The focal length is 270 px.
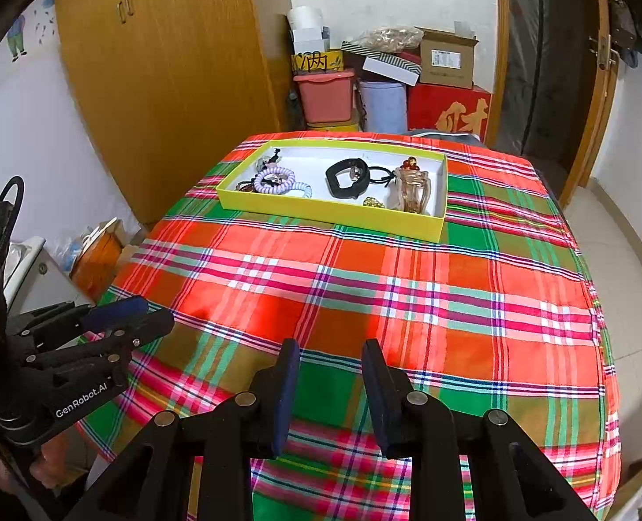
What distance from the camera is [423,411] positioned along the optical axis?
6.8 centimetres

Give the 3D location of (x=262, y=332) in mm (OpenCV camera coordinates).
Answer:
(-50, 60, 221)

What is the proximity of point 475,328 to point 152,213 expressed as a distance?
1.31m

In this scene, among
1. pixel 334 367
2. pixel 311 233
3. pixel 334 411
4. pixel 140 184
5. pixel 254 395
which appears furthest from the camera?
pixel 140 184

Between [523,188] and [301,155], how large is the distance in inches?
13.98

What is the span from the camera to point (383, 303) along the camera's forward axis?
22.5 cm

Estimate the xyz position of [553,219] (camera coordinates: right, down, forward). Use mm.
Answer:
(319, -65, 270)

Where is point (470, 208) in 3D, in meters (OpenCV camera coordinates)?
(0.185, -0.068, 0.297)

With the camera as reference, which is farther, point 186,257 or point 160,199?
point 160,199

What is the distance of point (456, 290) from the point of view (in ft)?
0.73

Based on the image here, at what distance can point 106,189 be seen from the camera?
904 mm

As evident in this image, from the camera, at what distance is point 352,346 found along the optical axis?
0.20 m

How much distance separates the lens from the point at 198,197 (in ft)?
1.27

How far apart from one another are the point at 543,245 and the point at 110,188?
1431 mm

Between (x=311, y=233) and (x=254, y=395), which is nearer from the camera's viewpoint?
(x=254, y=395)

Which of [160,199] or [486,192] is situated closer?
[486,192]

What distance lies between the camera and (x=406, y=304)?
0.22 meters

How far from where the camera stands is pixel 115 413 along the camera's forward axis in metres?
0.17

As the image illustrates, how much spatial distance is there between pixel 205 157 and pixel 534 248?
0.97 metres

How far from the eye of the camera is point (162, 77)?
0.61m

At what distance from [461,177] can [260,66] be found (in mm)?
645

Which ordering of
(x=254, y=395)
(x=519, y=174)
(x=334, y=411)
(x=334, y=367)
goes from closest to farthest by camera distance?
(x=254, y=395) → (x=334, y=411) → (x=334, y=367) → (x=519, y=174)

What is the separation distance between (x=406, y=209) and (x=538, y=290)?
6.31 inches
